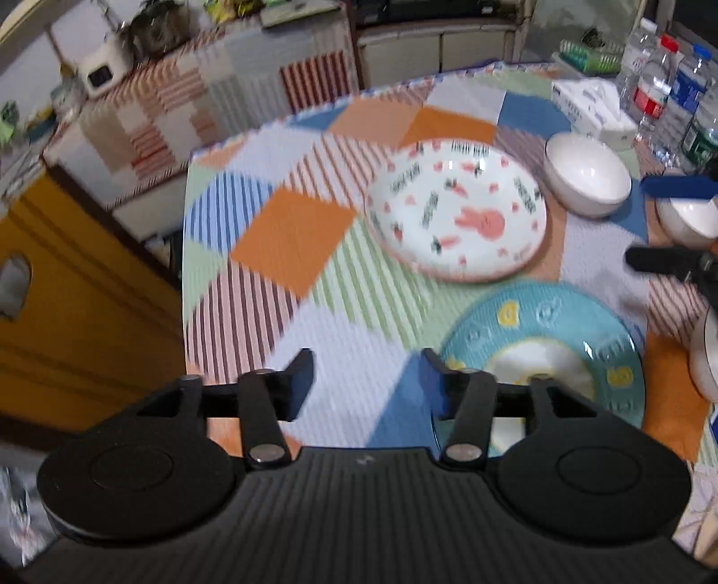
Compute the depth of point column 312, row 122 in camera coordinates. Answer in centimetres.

50.0 centimetres

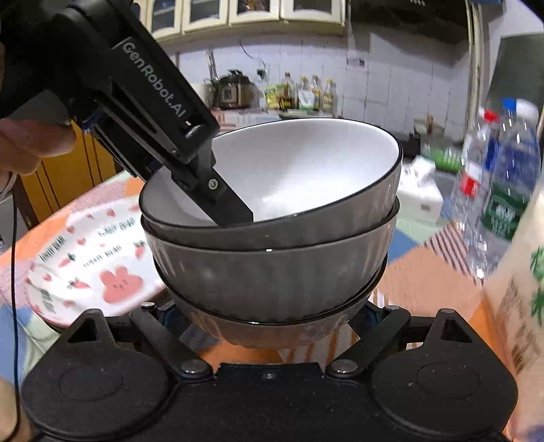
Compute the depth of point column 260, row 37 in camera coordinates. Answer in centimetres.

136.6 centimetres

